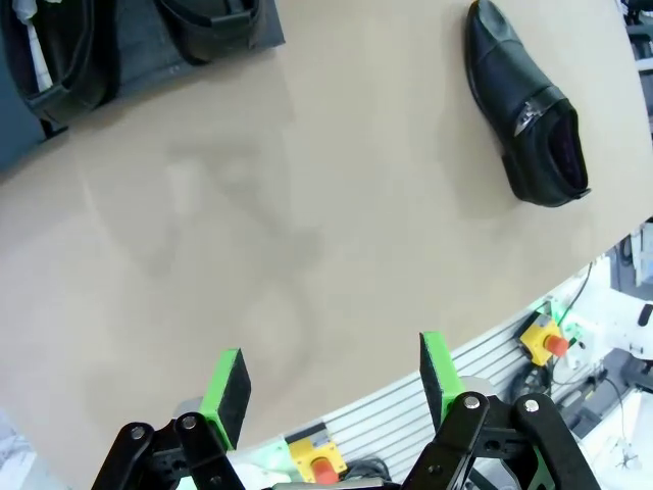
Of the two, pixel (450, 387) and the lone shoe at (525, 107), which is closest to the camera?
Looking at pixel (450, 387) and the lone shoe at (525, 107), what sits nearer the lens is pixel (450, 387).

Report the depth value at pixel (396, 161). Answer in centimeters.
The estimated depth of pixel (396, 161) from the camera is 39.1 centimetres.

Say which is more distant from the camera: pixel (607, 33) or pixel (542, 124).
Of pixel (607, 33) and pixel (542, 124), the camera is farther from pixel (607, 33).

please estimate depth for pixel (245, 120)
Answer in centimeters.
In camera coordinates, pixel (245, 120) has a depth of 33.8 centimetres.

